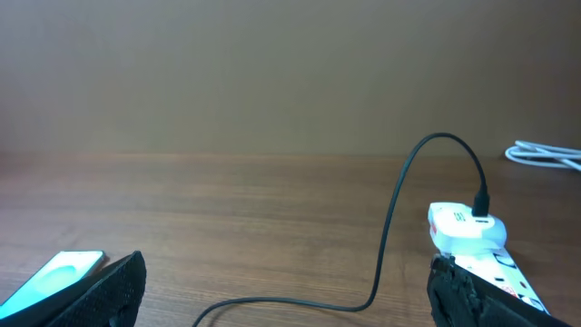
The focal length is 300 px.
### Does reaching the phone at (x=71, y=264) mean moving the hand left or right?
left

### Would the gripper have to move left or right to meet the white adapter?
right

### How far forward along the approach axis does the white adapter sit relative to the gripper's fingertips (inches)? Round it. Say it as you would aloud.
seven inches

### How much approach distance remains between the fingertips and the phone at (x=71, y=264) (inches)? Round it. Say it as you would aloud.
eight inches

